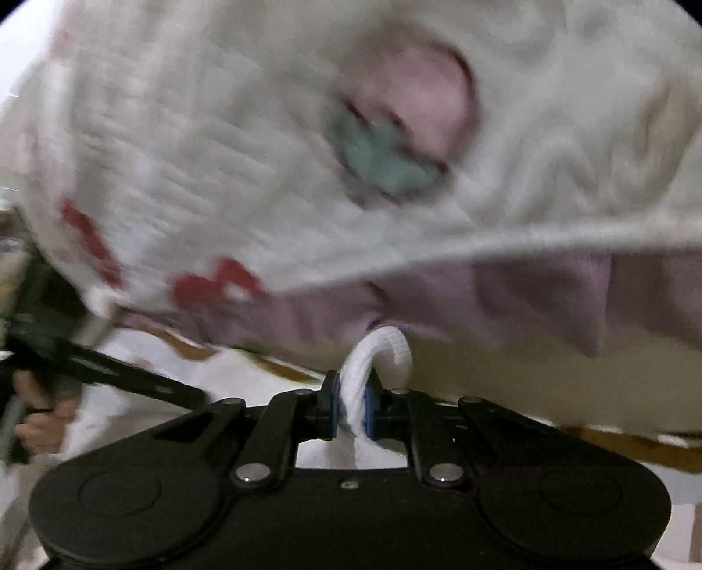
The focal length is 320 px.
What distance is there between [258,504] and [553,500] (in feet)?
0.178

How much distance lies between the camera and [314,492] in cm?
5.3

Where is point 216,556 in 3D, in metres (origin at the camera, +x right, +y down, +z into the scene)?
(-0.020, 0.038, 0.035)

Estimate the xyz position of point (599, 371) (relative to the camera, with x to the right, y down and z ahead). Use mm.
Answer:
(192, 53, 194)

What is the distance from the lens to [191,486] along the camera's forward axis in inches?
1.95

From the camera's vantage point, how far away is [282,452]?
6.5 centimetres

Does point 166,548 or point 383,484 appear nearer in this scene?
point 166,548

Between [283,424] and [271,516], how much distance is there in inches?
1.28

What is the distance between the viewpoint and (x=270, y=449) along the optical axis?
0.216 feet

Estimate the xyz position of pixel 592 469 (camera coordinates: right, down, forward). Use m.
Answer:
(0.052, 0.036, 0.049)

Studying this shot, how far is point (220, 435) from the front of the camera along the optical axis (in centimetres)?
7.1

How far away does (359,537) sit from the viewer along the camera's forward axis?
4.2 centimetres

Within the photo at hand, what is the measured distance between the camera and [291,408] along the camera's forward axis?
0.086 meters

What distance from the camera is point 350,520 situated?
0.151ft

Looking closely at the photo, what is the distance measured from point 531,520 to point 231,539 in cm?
5.0

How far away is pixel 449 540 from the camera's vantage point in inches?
1.57

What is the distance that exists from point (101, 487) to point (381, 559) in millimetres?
54
